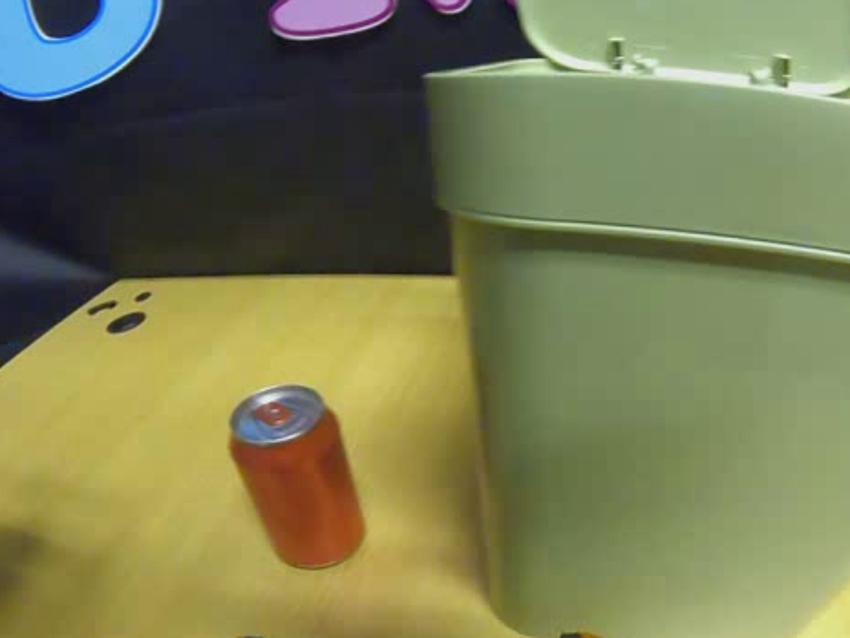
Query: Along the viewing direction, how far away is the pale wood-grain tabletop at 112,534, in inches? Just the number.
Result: 15.4
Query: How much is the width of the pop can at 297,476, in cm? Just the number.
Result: 5.8
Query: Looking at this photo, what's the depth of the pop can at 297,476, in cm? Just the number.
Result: 30.0
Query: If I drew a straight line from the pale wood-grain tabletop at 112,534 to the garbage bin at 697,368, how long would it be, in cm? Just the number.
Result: 40.1
